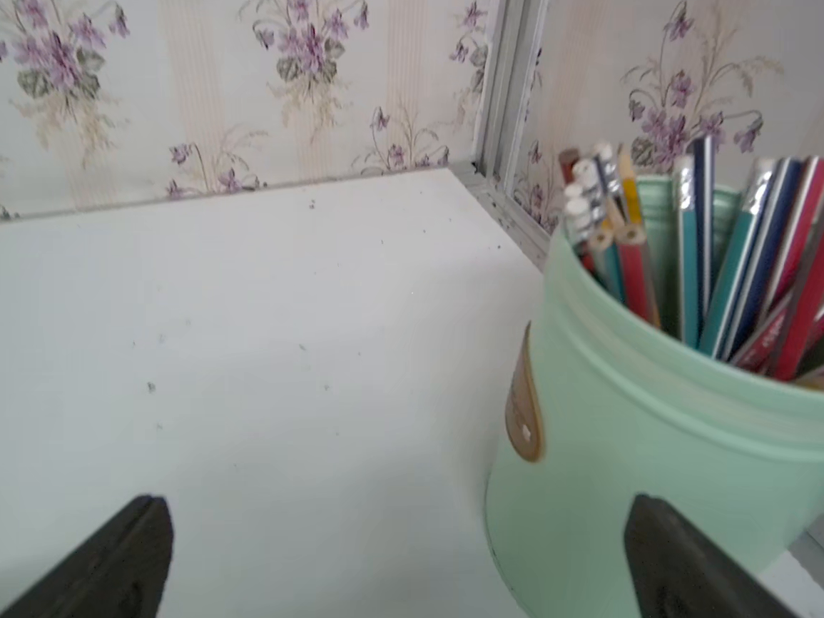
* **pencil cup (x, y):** (664, 439)
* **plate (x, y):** plate not found
